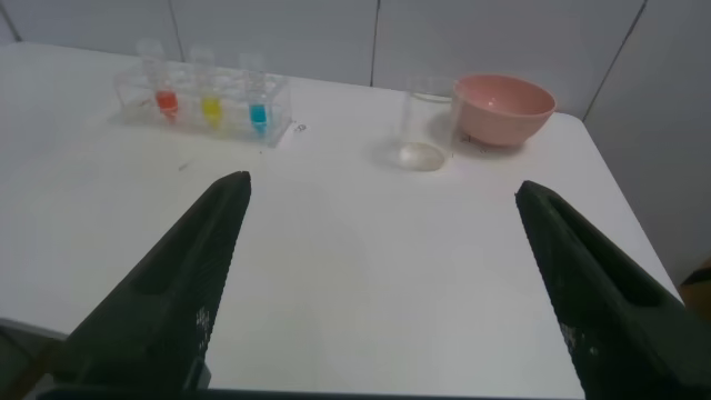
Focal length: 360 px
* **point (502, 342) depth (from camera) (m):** 0.31
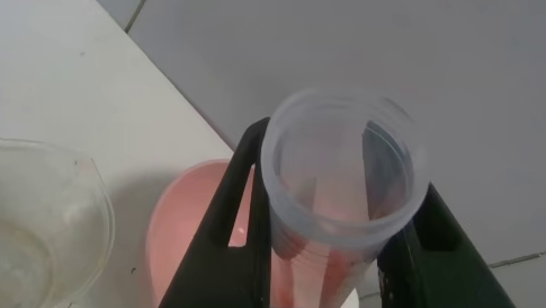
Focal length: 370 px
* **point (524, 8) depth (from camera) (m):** 0.22
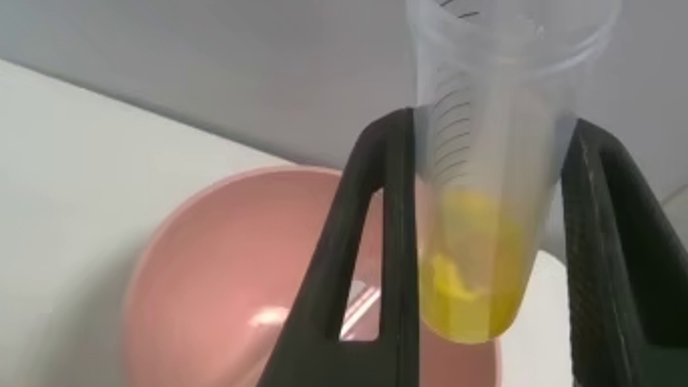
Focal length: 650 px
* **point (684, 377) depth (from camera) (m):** 0.07
